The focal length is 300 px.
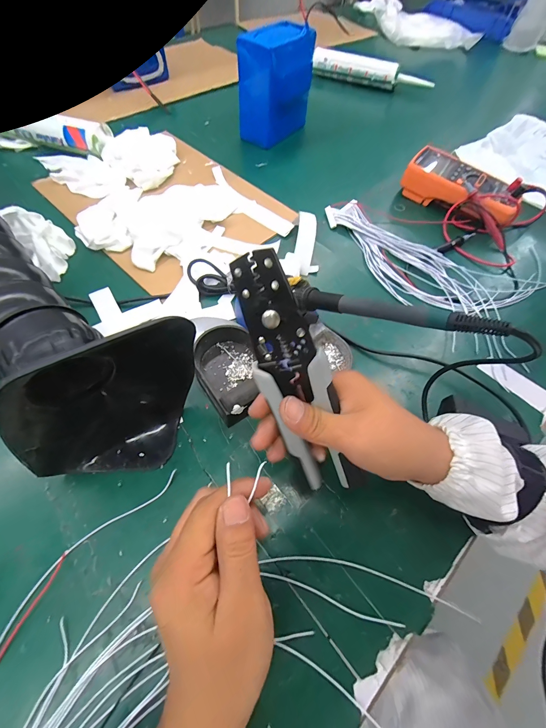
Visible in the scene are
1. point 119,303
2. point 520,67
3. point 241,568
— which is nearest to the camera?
point 241,568

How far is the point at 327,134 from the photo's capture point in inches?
26.02

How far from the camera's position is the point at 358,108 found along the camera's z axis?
2.355 ft

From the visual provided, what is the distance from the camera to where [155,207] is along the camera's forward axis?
439mm

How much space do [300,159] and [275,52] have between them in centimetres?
16.2

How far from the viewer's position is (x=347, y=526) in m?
0.269

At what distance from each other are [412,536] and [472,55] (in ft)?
4.153

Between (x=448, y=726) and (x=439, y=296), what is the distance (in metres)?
0.461

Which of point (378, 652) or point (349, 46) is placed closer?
point (378, 652)

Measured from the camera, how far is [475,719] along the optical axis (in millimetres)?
299

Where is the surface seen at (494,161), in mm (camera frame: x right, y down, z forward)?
(425, -388, 574)

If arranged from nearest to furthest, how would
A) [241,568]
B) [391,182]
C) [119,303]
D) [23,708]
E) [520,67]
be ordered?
[241,568], [23,708], [119,303], [391,182], [520,67]

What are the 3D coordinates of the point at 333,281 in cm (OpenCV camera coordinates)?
(8.7, -11.8, 42.7)

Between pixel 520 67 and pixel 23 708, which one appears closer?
pixel 23 708

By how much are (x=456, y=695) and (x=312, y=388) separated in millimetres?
372

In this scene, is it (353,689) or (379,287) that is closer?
(353,689)

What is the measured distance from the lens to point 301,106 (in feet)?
1.942

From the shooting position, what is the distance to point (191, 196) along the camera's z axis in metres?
0.467

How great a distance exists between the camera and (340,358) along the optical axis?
13.66 inches

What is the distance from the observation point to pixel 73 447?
0.875ft

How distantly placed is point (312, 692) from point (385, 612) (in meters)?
0.076

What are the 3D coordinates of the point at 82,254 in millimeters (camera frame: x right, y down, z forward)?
(-270, -154, 423)

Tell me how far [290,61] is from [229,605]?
0.714 metres
